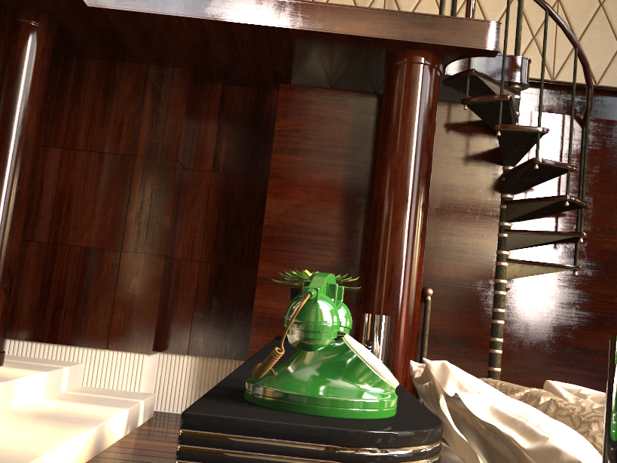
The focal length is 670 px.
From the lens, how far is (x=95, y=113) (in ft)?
14.1

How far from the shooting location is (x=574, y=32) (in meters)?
4.61

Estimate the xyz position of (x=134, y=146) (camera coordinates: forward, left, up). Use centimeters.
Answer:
(427, 111, 54)

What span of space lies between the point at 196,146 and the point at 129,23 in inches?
40.0

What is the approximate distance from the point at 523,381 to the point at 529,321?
0.34 meters

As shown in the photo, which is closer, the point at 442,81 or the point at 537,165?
the point at 537,165

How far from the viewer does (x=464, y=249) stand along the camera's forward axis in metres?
3.87

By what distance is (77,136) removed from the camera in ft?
14.0

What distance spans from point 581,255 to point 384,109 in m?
1.44

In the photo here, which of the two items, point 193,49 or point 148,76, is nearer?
point 193,49

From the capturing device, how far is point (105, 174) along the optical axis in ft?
14.0

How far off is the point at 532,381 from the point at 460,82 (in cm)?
176

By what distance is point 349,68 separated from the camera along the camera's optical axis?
401 centimetres

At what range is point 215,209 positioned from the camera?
446cm

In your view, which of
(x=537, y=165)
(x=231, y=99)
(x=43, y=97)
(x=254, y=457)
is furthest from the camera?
(x=231, y=99)

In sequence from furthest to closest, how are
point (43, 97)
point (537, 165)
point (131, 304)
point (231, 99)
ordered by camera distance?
point (231, 99)
point (131, 304)
point (43, 97)
point (537, 165)

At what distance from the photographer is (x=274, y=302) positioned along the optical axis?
3.84 meters

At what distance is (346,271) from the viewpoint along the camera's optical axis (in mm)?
3860

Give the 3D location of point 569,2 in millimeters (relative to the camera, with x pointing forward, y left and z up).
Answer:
(4630, -1823, 1600)

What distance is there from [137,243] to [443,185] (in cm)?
192

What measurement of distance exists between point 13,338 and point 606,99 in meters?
4.24

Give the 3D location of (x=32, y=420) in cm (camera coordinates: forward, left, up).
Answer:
(297, 122, -83)
